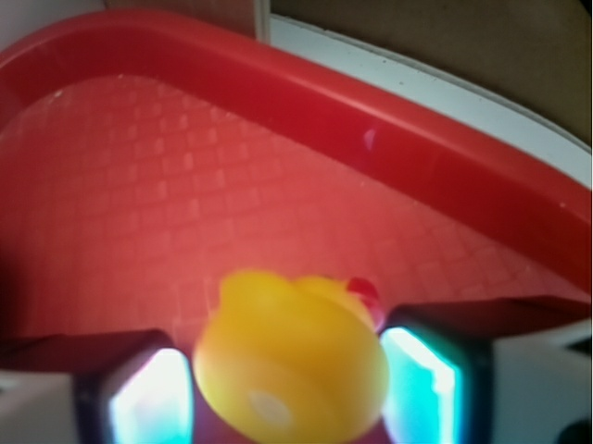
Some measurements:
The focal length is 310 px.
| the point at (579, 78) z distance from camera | 91 mm |
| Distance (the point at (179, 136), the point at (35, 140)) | 50 mm |
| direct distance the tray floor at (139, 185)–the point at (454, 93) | 117 mm |
